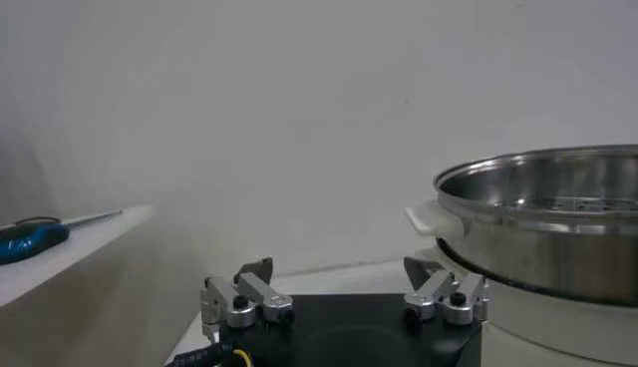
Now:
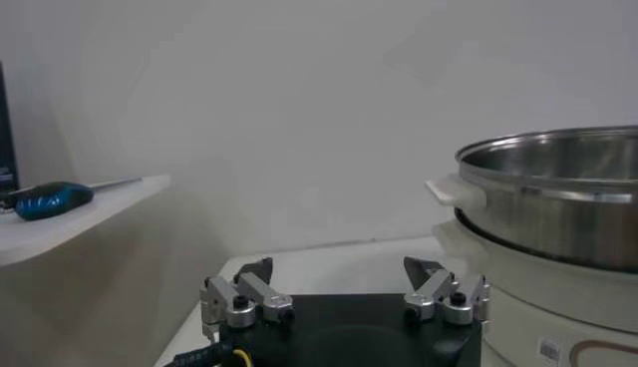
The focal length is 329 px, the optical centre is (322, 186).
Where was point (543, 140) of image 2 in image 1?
[520, 161]
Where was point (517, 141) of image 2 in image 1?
[495, 163]
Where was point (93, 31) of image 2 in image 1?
[70, 64]
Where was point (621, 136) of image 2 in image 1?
[594, 155]
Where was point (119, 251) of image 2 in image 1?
[101, 285]
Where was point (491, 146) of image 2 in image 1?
[469, 169]
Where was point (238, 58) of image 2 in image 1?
[218, 86]
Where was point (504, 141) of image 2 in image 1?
[482, 163]
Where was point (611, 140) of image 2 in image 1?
[585, 159]
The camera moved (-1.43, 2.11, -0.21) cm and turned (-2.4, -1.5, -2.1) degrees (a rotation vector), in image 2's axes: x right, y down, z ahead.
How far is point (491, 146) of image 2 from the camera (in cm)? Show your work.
In image 1: (469, 169)
Lens distortion: small
With the camera's turn undone = (469, 169) rotated by (2.4, 1.5, 2.1) degrees = (481, 161)
Parallax in y = 161 - 146 = 15 px
Pixels from centre = 161 - 186 = -25 px
Depth = (focal length · move down - pixels from centre · move ahead) / parallax = (329 · 2.11 - (-25) · (-0.21)) / 15 = (694.19 - 5.25) / 15 = 688.94 / 15 = 45.9 cm
